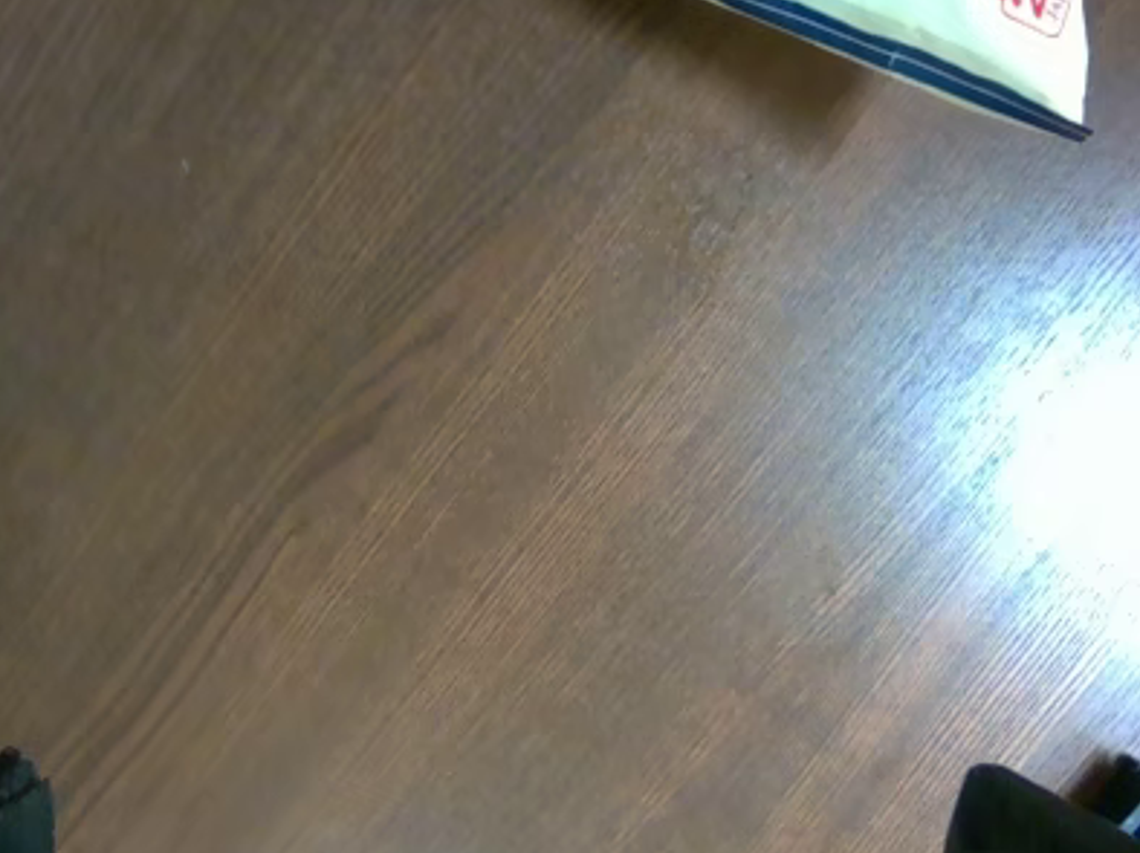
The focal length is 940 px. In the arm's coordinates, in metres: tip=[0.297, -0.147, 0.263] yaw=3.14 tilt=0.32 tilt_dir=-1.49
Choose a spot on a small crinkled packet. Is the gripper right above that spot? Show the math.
Small crinkled packet: at (956, 18)
Where the gripper would land: (518, 479)
Gap right in the image: about 0.129 m
Gap up in the image: about 0.146 m
Image right, in the arm's axes = (cos(yaw), sin(yaw)) = (cos(3.14), sin(3.14)) = (-1.000, 0.002)
Image up, in the arm's axes = (-sin(yaw), cos(yaw)) = (-0.002, -1.000)
Move = gap right * image right + gap up * image up = 0.129 * (-1.000, 0.002) + 0.146 * (-0.002, -1.000) = (-0.129, -0.146) m
Target = tip + move = (0.297, -0.147) + (-0.129, -0.146) = (0.168, -0.293) m
Distance to move = sqrt((-0.129)^2 + (-0.146)^2) = 0.195 m
Lined up (within 0.02 m)? 0.195 >= 0.02, so no
